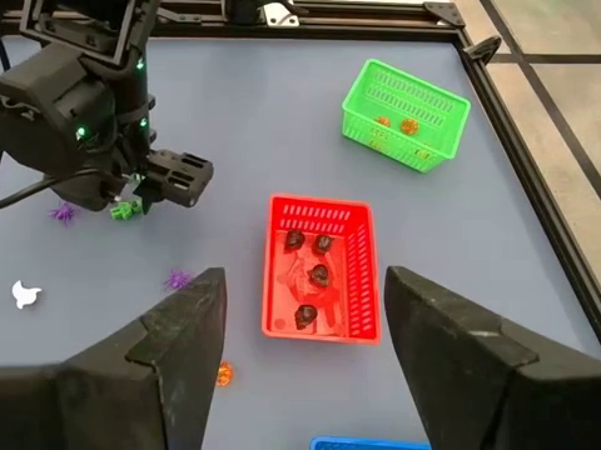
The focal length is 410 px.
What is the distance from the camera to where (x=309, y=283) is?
45.9 centimetres

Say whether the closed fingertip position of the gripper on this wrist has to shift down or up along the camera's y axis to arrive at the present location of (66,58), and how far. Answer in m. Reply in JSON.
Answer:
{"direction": "up", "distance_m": 0.129}

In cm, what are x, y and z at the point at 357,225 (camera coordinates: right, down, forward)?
(6.3, 0.1, 47.1)

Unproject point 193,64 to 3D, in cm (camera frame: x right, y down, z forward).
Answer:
(-15.9, -23.8, 58.8)

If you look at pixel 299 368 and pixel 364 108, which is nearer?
pixel 299 368

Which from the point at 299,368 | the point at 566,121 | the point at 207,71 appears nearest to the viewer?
the point at 299,368

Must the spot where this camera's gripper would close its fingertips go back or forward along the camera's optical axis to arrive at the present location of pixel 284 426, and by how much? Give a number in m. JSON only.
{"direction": "forward", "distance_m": 0.280}

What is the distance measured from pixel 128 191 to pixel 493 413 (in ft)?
1.540

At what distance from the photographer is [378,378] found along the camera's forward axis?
430 millimetres

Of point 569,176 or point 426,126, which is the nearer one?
point 426,126

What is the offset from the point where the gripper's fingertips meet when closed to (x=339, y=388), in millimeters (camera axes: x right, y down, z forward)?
(38, 147, 307)

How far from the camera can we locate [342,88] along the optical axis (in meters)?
0.622

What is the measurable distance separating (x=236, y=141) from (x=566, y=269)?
0.451 metres

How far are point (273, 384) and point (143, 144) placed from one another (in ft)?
0.870

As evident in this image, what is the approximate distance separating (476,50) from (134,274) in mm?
629

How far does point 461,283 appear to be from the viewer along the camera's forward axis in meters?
0.504

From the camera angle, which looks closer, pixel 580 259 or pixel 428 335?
pixel 428 335

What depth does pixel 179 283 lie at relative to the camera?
0.431 m

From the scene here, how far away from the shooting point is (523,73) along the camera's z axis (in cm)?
213.4

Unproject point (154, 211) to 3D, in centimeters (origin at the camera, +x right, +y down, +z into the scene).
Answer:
(-17.2, -1.5, 46.5)

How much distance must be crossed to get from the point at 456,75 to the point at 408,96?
149mm

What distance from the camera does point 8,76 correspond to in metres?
0.231

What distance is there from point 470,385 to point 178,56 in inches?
24.56

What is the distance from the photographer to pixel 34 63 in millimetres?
243

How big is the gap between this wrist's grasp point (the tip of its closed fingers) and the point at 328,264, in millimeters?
367

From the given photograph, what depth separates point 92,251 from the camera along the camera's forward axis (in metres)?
0.427

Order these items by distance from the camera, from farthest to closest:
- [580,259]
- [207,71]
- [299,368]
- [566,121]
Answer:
1. [566,121]
2. [207,71]
3. [580,259]
4. [299,368]
